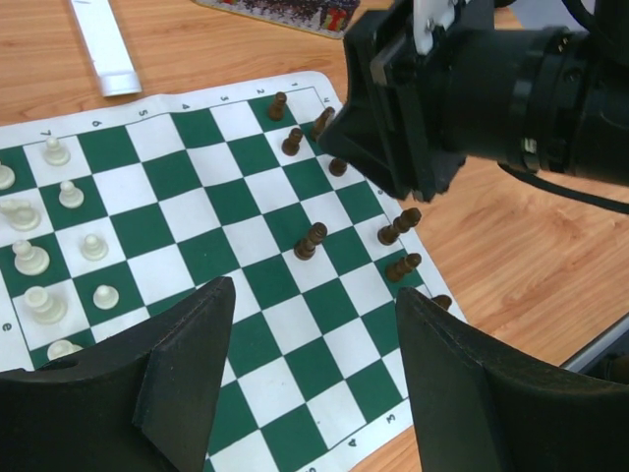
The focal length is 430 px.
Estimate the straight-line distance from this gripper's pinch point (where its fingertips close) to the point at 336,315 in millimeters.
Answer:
200

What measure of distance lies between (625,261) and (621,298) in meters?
0.053

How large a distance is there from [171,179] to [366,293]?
18.5cm

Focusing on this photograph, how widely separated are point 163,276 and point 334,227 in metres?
0.148

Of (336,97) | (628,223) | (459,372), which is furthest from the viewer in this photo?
(628,223)

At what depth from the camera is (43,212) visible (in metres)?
0.301

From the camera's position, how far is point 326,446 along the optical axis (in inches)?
11.84

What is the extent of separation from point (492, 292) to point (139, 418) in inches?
15.32

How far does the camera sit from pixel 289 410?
0.302 m

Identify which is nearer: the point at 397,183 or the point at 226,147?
the point at 397,183

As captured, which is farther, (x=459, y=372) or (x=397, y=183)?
(x=397, y=183)

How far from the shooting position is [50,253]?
11.49 inches

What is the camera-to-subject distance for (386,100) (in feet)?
0.614

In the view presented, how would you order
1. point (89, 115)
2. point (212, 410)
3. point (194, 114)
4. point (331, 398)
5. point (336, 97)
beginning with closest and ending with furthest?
1. point (212, 410)
2. point (331, 398)
3. point (89, 115)
4. point (194, 114)
5. point (336, 97)

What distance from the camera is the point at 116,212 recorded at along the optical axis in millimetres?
317

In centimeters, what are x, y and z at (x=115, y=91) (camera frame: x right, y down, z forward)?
(-15.7, -11.3, 33.4)

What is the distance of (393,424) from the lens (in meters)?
0.323

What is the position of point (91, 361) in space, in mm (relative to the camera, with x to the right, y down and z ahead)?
(-40, 23, 76)

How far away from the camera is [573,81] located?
154 mm

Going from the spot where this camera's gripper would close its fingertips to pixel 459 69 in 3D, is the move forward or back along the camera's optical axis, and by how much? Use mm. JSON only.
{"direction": "forward", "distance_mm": 30}

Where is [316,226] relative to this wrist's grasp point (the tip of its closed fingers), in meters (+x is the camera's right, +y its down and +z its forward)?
(0.002, -0.027, 0.171)

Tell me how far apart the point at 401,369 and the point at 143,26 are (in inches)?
15.03

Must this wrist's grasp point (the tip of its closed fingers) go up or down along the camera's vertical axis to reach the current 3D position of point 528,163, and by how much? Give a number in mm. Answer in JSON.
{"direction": "up", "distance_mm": 51}

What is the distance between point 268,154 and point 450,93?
0.728 ft

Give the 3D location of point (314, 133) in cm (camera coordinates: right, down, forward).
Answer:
(-0.1, -9.5, 39.6)

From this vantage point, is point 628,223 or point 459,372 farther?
point 628,223

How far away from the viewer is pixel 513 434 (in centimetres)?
6.0
